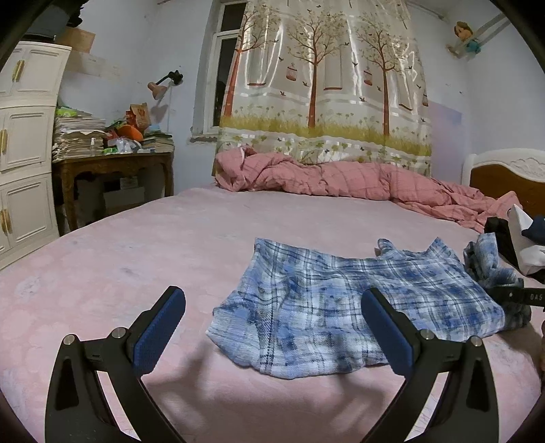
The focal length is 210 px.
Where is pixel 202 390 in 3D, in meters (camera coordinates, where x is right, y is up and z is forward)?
(-0.051, -0.120, 0.115)

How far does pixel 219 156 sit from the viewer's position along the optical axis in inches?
40.81

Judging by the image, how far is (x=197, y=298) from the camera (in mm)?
228

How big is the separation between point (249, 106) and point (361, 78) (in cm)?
76.5

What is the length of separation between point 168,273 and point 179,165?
1.433 meters

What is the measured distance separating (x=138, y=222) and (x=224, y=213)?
0.259 m

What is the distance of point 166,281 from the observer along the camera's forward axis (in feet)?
0.831

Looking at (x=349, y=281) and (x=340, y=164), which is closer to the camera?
(x=349, y=281)

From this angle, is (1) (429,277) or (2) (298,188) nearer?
(1) (429,277)

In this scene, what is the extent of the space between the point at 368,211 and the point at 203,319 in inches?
30.14

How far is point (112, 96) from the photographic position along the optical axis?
1.095m

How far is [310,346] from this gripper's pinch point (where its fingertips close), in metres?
0.074

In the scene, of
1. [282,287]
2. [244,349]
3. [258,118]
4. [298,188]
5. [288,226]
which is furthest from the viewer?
[258,118]

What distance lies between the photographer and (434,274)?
0.231 metres

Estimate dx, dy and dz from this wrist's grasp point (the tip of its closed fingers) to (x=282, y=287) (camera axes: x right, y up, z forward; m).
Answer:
(0.012, -0.025, 0.075)

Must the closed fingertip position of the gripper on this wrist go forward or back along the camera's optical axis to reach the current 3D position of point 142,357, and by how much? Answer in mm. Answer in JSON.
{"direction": "back", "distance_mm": 73}

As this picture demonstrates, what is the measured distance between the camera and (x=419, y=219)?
0.721m

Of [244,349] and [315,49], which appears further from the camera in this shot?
[315,49]

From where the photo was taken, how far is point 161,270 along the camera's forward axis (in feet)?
0.916

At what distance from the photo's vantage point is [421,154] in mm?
1160

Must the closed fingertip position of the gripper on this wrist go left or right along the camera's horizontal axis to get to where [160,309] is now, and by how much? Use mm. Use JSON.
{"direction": "left", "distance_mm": 51}

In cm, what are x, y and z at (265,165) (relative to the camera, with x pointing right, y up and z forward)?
(-3.0, 31.5, 104.6)

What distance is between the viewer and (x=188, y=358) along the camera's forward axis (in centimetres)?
14.3

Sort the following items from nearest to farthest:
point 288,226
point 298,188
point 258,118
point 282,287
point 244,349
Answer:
point 244,349 → point 282,287 → point 288,226 → point 298,188 → point 258,118

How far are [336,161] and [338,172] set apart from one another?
0.128 m

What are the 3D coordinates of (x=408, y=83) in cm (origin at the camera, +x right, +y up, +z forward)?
(101.4, 106.5, 102.6)

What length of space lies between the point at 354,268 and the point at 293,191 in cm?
80.1
